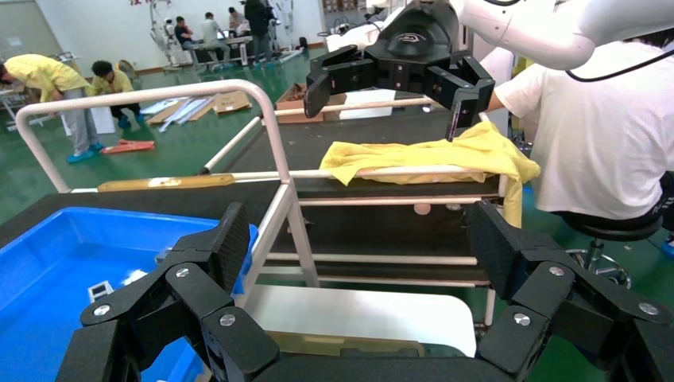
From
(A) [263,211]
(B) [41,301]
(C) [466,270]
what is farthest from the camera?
(C) [466,270]

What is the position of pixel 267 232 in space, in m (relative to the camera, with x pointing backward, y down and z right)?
(-0.622, 0.067, -0.126)

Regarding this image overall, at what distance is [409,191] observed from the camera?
109.3 centimetres

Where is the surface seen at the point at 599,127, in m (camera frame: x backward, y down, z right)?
(-0.906, -0.178, 0.692)

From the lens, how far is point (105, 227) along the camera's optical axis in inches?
23.34

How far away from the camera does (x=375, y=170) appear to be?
1.106 metres

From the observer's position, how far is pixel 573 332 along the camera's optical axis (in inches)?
3.93

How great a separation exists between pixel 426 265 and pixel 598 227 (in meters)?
0.561

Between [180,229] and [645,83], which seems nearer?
[180,229]

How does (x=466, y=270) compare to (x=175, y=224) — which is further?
(x=466, y=270)

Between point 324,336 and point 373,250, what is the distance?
0.690 metres

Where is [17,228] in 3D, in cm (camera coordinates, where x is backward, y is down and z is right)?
(-70.3, 6.9, -65.8)

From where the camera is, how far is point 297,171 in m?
1.203

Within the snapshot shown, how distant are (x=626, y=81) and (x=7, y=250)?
1292 mm

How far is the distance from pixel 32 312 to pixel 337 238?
3.349 ft

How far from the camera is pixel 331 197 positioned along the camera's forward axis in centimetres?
114.4

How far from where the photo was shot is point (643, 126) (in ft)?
2.792

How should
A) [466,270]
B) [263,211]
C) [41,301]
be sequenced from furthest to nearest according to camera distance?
[466,270] → [263,211] → [41,301]

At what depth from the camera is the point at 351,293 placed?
78.6 cm

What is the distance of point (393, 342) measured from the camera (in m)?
0.651

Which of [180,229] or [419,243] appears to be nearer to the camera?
[180,229]

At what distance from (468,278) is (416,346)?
674mm

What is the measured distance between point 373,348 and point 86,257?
0.534m
